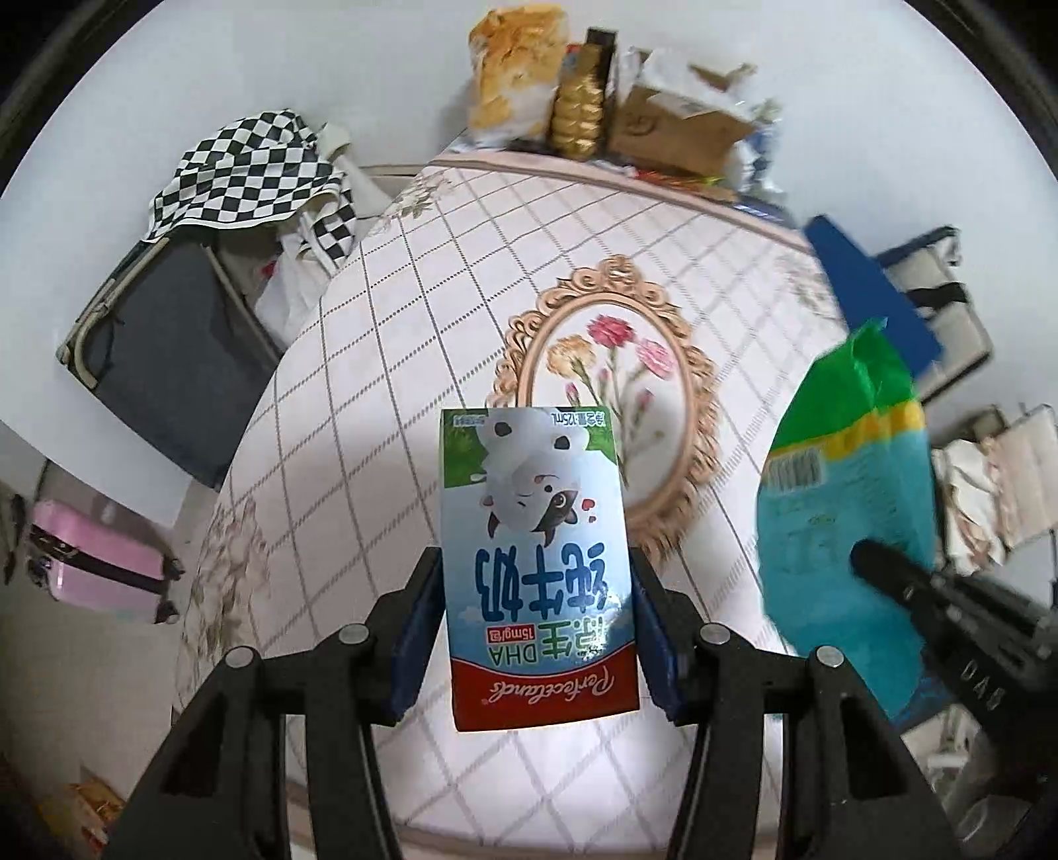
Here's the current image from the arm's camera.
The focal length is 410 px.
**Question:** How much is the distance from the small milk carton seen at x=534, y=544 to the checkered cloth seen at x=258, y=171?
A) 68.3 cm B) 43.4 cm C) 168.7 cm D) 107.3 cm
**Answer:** D

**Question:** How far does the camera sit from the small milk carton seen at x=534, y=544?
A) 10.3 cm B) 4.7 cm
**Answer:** A

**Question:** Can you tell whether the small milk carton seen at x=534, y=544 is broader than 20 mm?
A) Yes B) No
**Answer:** A

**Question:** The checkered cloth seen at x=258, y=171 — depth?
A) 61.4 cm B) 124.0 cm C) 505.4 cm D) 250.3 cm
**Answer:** A

